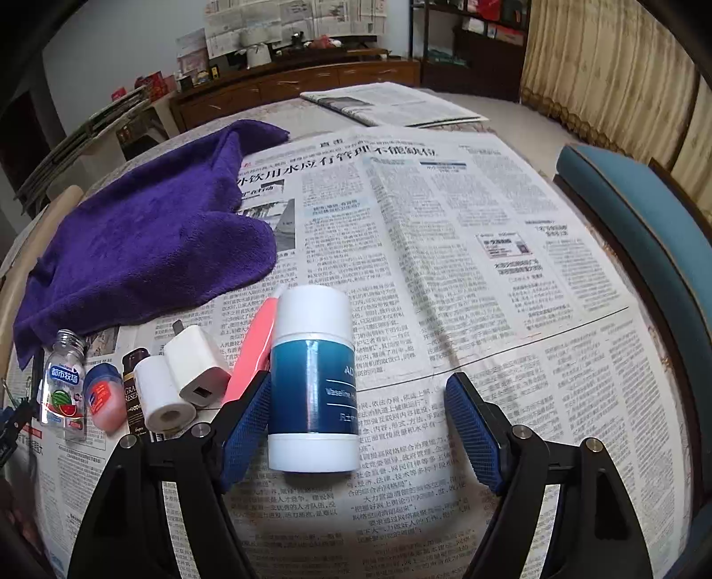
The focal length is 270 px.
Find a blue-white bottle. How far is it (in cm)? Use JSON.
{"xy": [312, 411], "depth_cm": 9.2}
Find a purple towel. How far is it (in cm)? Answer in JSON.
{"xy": [159, 242], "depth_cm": 18.5}
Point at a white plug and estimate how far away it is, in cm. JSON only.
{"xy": [199, 366], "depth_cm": 10.5}
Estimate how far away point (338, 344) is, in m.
0.108
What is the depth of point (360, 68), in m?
1.392
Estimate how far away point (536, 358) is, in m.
0.123
